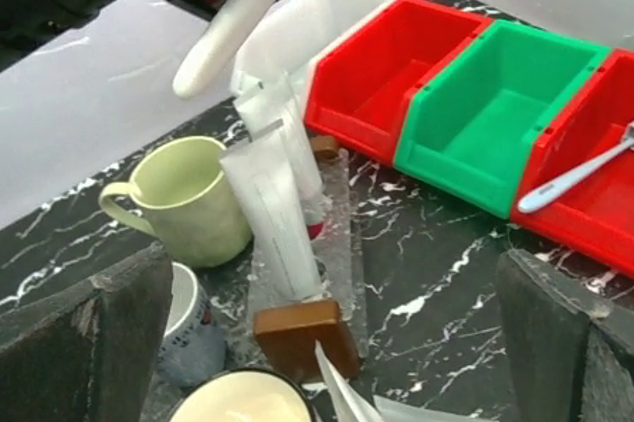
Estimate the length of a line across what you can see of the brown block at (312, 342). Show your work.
True span ≈ 6.3 cm
Edge pixels: (262, 350), (352, 336)
Span in pixels = √((352 - 262)² + (350 - 336)²) = 91 px
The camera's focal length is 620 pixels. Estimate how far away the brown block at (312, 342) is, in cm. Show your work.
Distance = focal length · true span / span in pixels = 620 · 6.3 / 91 = 42.9 cm
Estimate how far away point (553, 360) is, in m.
0.11
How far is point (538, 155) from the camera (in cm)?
47.9
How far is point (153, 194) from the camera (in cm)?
53.9
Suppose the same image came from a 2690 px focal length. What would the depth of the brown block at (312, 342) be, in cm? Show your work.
Distance = focal length · true span / span in pixels = 2690 · 6.3 / 91 = 186.2 cm
